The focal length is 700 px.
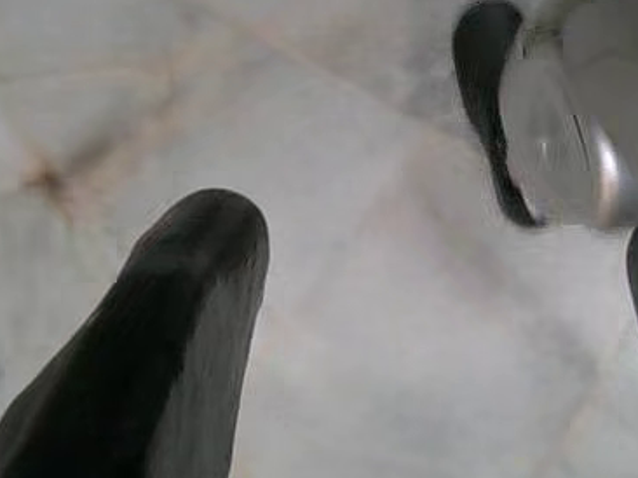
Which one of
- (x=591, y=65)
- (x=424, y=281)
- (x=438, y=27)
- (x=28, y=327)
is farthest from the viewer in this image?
(x=28, y=327)

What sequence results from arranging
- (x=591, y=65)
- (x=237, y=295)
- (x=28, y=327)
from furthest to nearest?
(x=28, y=327) → (x=591, y=65) → (x=237, y=295)

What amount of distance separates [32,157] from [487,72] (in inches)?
16.37

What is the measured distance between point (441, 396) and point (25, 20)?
19.60 inches

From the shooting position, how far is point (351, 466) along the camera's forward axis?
26.20 inches

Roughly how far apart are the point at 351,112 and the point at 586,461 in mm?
379

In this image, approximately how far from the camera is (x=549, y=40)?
24.3cm

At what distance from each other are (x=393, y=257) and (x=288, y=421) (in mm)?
189

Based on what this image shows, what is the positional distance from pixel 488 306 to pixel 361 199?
0.480ft

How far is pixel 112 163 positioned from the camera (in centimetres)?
64.1

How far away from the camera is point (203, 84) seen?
1.989ft

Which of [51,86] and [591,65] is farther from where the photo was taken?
[51,86]

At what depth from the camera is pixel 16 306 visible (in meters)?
0.700

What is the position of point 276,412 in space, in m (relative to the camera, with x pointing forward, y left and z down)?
(0.669, 0.038, 0.162)

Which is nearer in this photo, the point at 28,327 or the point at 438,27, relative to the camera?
the point at 438,27

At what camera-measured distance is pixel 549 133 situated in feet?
0.819

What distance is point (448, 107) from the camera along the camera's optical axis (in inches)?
22.40

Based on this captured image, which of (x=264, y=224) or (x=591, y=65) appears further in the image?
(x=591, y=65)

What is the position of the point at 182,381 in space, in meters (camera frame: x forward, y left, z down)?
(0.067, 0.012, 0.013)

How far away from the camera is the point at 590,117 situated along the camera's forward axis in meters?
0.211

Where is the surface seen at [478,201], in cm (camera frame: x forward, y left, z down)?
(58.4, -13.8, -3.2)

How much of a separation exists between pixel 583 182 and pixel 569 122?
2.1 centimetres

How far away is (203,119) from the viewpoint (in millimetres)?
614
